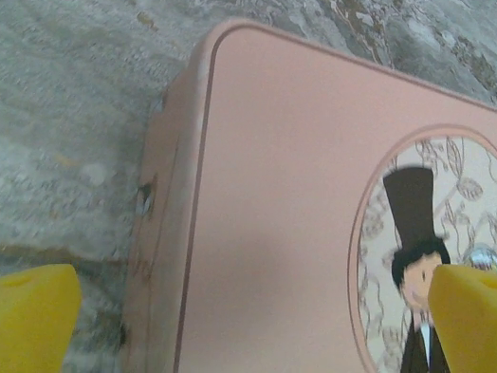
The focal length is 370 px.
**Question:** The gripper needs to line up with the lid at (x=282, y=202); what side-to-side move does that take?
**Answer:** 0.009 m right

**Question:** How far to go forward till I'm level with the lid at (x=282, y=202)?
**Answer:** about 0.031 m

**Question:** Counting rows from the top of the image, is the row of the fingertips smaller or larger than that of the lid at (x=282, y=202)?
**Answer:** larger

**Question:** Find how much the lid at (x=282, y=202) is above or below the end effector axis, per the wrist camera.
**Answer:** 0.004 m up

